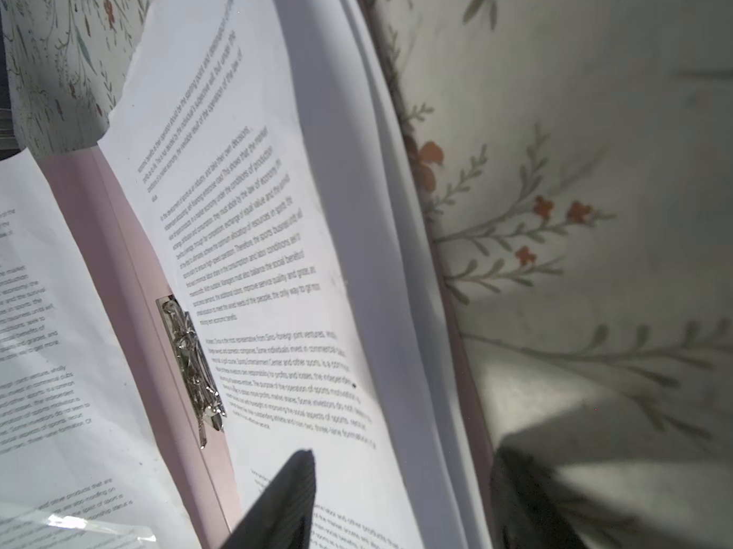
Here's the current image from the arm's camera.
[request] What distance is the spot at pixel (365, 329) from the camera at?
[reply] Maybe 10.7 cm.
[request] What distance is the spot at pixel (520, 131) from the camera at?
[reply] Maybe 6.5 cm.
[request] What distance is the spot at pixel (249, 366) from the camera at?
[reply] Maybe 17.8 cm.
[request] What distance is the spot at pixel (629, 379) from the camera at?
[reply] Maybe 6.3 cm.
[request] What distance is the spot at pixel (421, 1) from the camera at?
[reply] Maybe 7.3 cm.
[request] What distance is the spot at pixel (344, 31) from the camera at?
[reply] Maybe 8.6 cm.
